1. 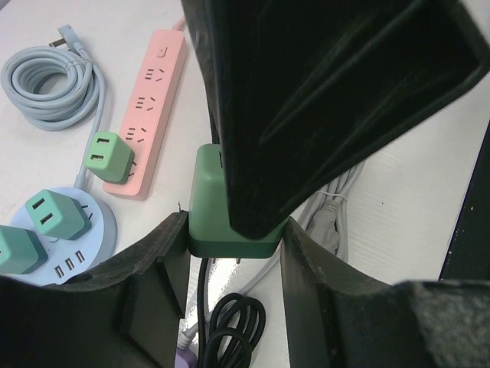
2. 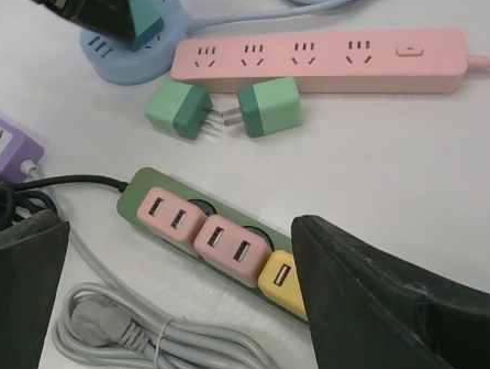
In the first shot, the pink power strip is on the left.
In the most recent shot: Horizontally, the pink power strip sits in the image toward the right.
